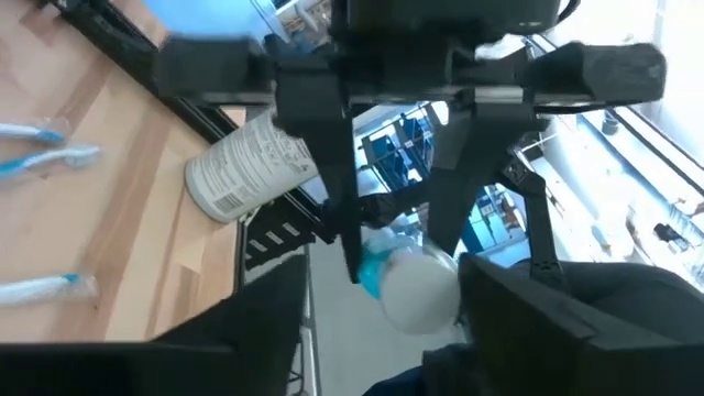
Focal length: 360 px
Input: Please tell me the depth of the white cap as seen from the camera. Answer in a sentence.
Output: The scene depth at the white cap is 10.1 centimeters.
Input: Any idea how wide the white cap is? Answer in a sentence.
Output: Width-wise, the white cap comes in at 2.2 centimeters.
